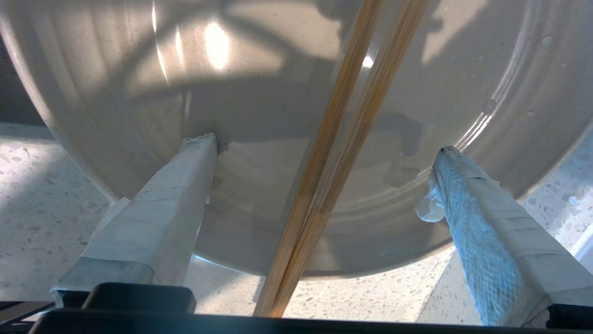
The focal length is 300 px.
[request] The spot at (186, 32) closer than 5.5 cm to the lens? (Y/N)
[reply] N
[request] how far away is the spot at (447, 80) from the camera in this shot
Give it in centimeters. No need to be exact. Number only.
[reply] 12
[request] camera to the spot at (56, 179) distance pls
Give it in centimeters. No need to be exact. Number only.
[reply] 13
[request] How far away from the viewer does the spot at (116, 279) sit? Give it in centimeters. No need to be exact. Number only.
[reply] 6
[request] How far away does the spot at (131, 49) sit from the point where this was shot? Give it in centimeters. No need to be exact. Number only.
[reply] 11
[request] I want the one farther from the camera, the spot at (441, 18) or the spot at (412, 300).
[reply] spot at (412, 300)
